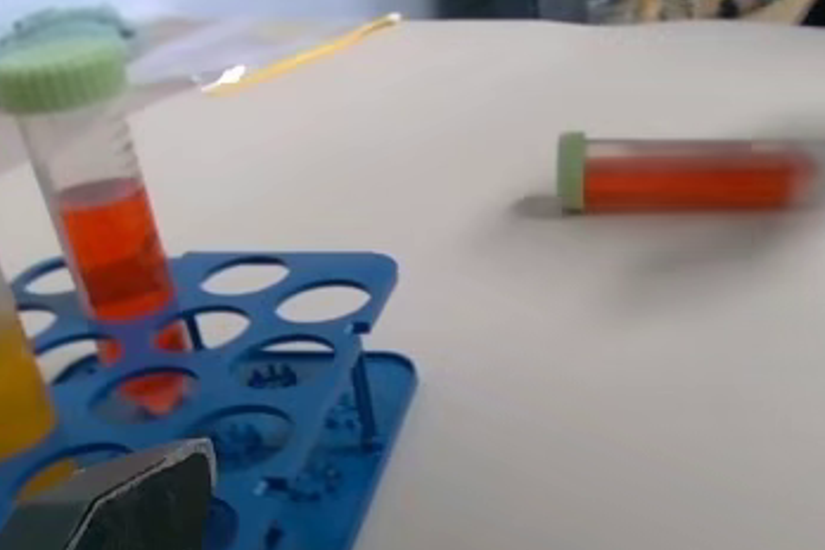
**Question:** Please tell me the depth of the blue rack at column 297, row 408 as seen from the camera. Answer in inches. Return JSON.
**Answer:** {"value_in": 8.7}

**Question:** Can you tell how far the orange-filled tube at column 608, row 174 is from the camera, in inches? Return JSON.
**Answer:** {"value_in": 16.0}

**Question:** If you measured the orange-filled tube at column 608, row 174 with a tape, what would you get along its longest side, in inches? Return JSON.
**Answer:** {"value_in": 4.3}

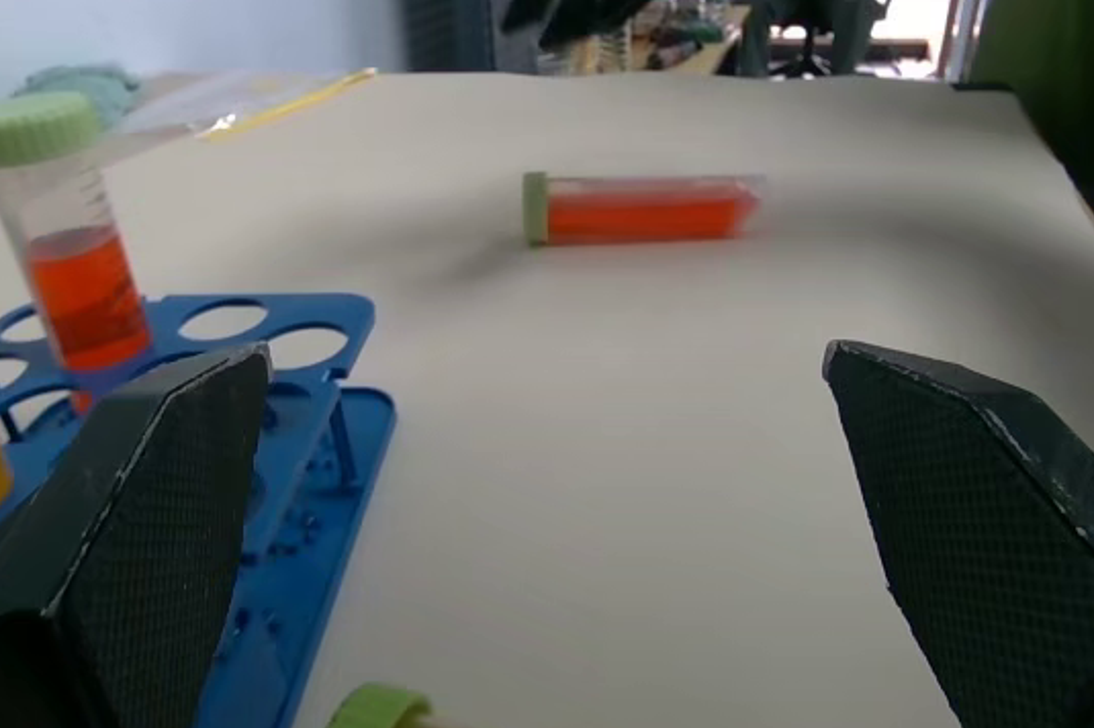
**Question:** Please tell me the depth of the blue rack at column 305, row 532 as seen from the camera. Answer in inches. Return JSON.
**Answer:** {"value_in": 8.6}

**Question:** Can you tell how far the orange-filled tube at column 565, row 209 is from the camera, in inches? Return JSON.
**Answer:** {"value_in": 15.0}

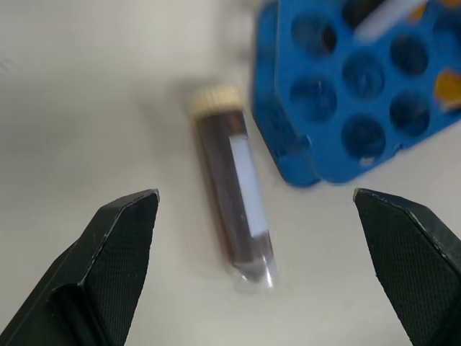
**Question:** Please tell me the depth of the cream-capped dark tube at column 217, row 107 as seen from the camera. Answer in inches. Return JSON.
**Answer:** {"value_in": 6.3}

